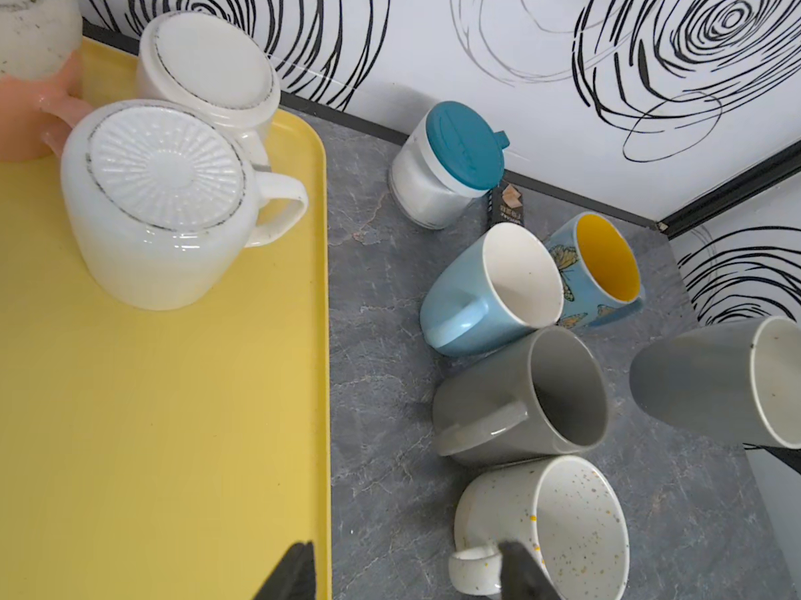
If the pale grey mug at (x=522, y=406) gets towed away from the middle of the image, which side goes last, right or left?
left

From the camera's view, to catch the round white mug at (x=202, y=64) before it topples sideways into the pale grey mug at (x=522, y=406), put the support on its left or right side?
right

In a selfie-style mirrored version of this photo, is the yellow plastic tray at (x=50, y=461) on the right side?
yes

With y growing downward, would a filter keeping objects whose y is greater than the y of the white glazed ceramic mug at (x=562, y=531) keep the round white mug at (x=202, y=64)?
no

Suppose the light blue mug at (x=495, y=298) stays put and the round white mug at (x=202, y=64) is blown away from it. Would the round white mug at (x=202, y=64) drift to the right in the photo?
no

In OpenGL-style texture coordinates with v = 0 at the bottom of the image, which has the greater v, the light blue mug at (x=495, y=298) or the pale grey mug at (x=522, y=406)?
the light blue mug

